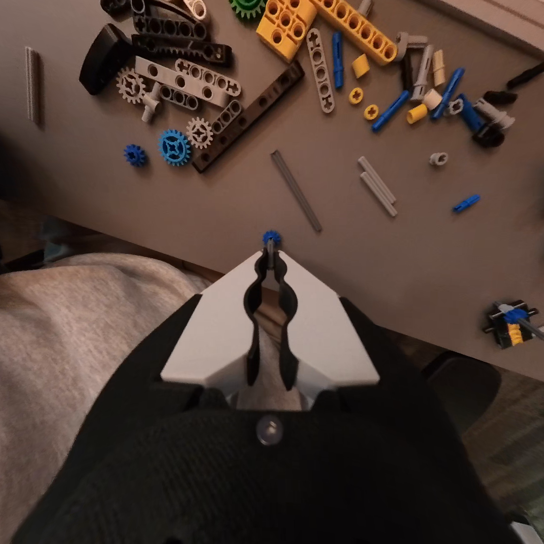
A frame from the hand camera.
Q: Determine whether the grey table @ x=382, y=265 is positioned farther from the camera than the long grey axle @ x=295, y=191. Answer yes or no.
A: Yes
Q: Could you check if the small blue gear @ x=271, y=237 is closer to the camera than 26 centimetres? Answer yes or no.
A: Yes
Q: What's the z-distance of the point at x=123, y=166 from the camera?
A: Approximately 16.3 centimetres
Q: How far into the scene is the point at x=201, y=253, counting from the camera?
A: Approximately 19.1 centimetres
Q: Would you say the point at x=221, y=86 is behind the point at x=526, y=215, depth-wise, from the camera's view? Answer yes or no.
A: No
